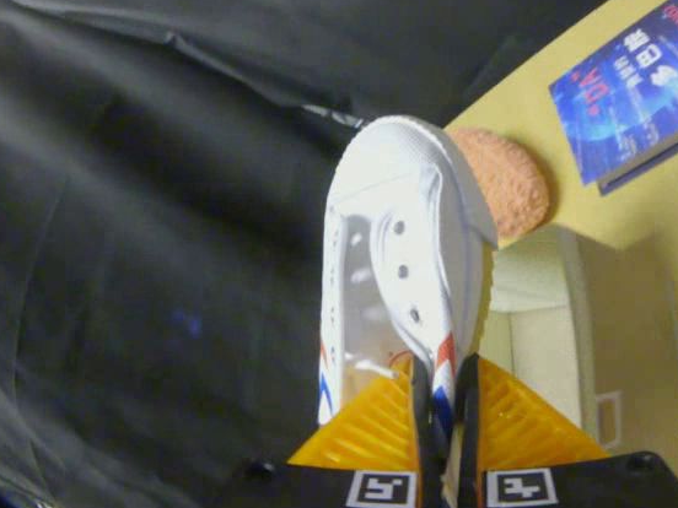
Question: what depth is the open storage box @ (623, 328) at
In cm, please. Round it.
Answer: 20

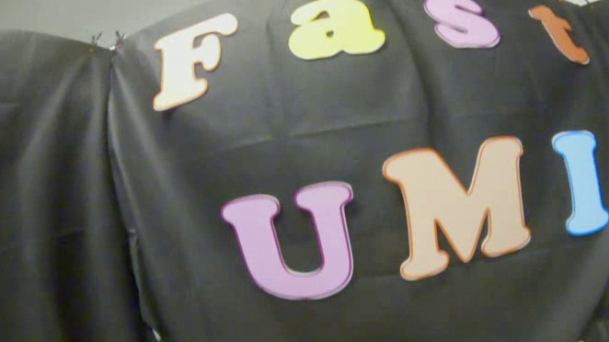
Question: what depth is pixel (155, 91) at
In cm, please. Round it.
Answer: 81

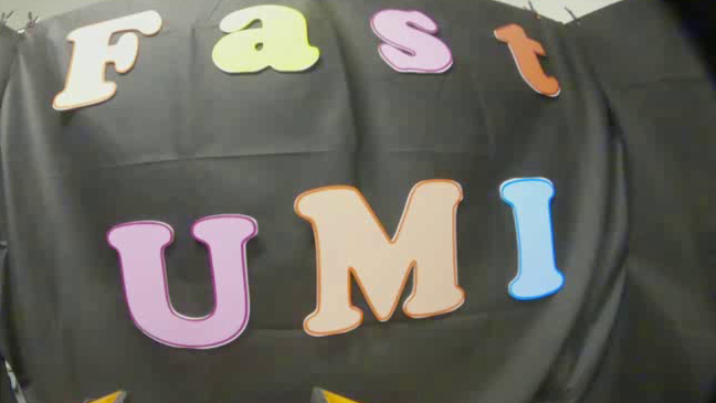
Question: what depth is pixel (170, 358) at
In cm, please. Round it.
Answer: 61

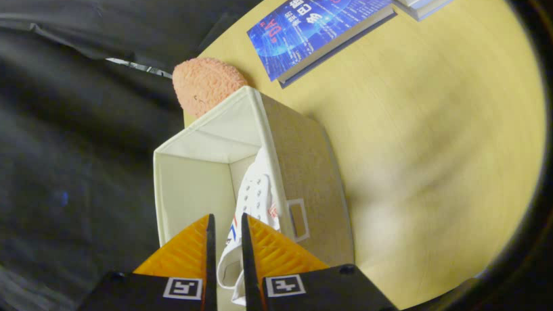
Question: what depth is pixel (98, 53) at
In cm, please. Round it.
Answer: 45

